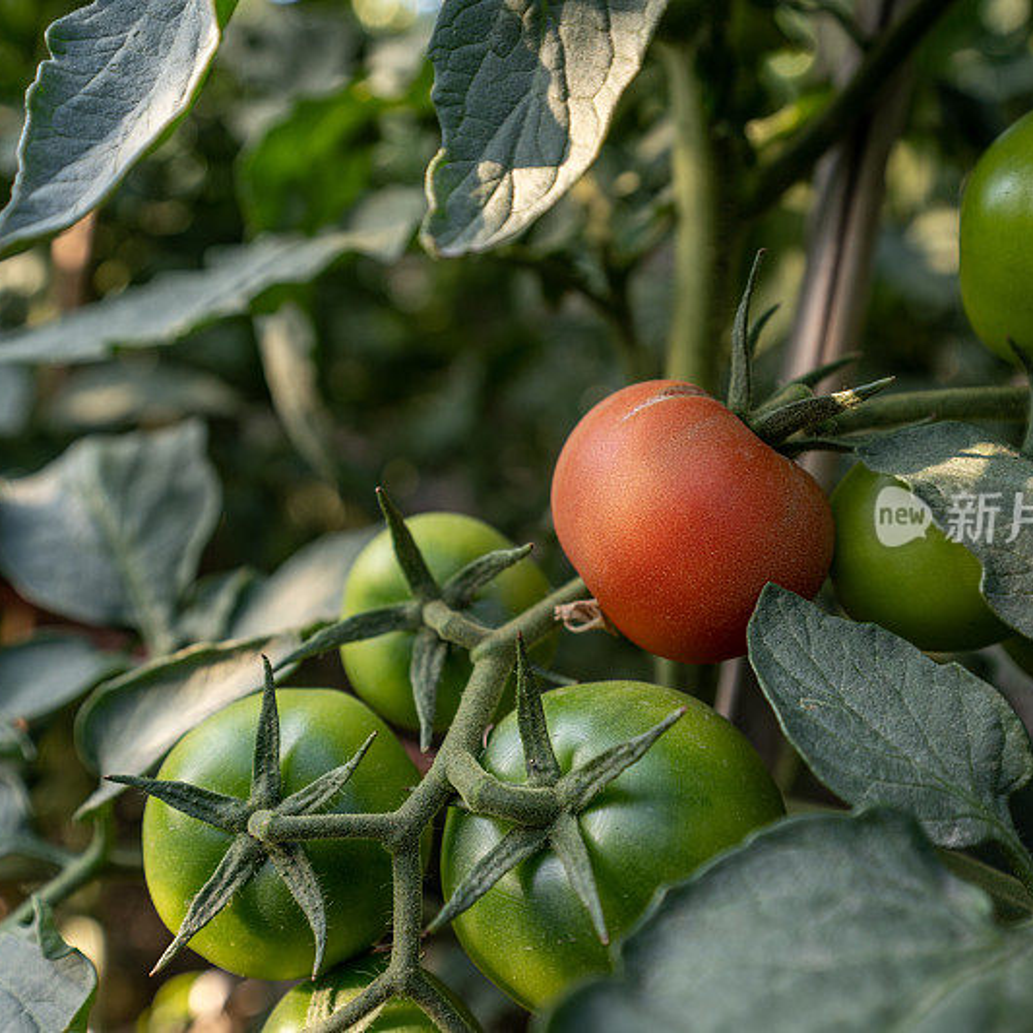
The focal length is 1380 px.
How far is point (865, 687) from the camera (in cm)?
26.2
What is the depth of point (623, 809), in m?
0.26
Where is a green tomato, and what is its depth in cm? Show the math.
Location: (617, 830)
Edge pixels: (477, 962), (721, 718)
Span in the image = √((721 − 477)² + (962 − 718)²) = 345 px
Physical span ≈ 6.5 cm
Depth = focal length × physical span / span in the image = 1380 × 6.5 / 345 = 26.0 cm
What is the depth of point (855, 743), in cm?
25.3
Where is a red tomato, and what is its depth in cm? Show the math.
Location: (685, 520)
Edge pixels: (578, 423), (807, 597)
Span in the image = √((807 − 578)² + (597 − 423)²) = 288 px
Physical span ≈ 5.9 cm
Depth = focal length × physical span / span in the image = 1380 × 5.9 / 288 = 28.3 cm
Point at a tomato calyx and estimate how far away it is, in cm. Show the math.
Location: (243, 828)
Edge pixels: (157, 971), (270, 661)
Span in the image = √((270 − 157)² + (971 − 661)²) = 330 px
Physical span ≈ 6.4 cm
Depth = focal length × physical span / span in the image = 1380 × 6.4 / 330 = 26.8 cm
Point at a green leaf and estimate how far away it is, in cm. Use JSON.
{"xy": [202, 289], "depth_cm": 43.0}
